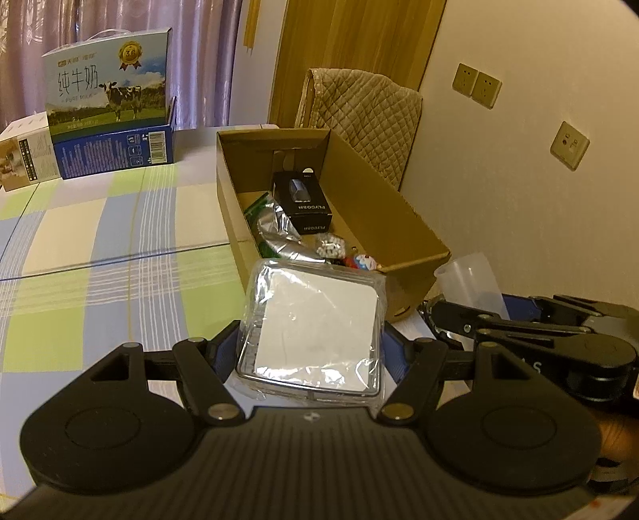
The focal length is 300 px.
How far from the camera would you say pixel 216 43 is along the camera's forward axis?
114.0 cm

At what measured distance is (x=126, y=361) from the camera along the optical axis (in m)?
0.077

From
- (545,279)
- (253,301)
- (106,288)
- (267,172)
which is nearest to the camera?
(253,301)

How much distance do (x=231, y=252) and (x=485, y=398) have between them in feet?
1.372

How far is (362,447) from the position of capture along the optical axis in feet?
0.163

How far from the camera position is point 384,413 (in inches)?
2.34

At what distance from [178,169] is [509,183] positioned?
810 mm

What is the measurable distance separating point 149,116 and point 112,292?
363mm

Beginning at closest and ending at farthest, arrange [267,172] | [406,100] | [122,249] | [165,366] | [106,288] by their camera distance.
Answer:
[165,366] → [106,288] → [122,249] → [267,172] → [406,100]

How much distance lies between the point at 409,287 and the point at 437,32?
0.908m

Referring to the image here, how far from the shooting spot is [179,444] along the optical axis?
0.046 metres

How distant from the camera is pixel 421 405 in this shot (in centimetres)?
6.1

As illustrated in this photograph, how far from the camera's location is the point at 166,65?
0.429 meters

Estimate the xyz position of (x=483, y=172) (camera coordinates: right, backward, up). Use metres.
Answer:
(0.487, -0.721, 0.231)

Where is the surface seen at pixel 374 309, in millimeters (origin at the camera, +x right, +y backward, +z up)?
(30, -138, -26)

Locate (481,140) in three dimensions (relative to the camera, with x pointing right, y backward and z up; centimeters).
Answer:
(48.1, -70.0, 32.1)

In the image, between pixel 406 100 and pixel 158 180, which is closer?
pixel 158 180

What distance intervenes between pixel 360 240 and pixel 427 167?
591mm

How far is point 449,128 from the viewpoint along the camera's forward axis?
80.0 centimetres

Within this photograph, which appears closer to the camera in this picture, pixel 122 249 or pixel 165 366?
pixel 165 366

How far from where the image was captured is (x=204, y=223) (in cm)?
47.3

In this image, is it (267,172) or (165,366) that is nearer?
(165,366)
